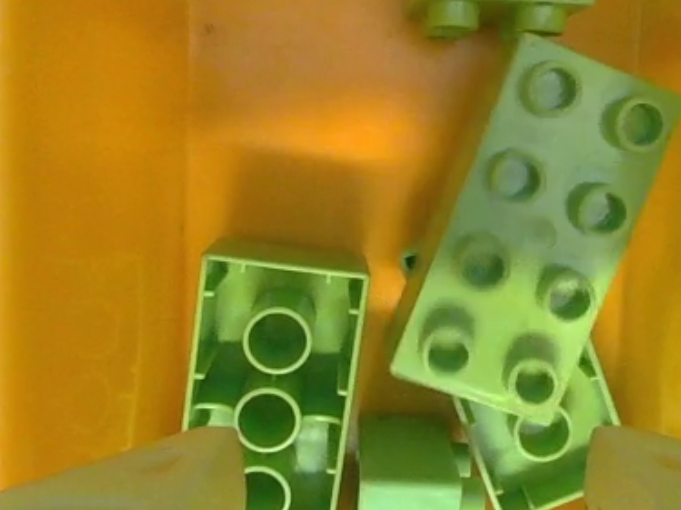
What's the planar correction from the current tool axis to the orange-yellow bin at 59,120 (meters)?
Go 0.044m to the left and 0.042m up.

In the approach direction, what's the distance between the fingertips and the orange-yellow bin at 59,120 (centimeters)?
Close to 1.5cm.

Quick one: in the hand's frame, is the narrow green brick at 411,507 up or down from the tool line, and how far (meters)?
You'd move 0.036m down.

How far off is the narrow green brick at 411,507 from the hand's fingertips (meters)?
My estimate: 0.043m.

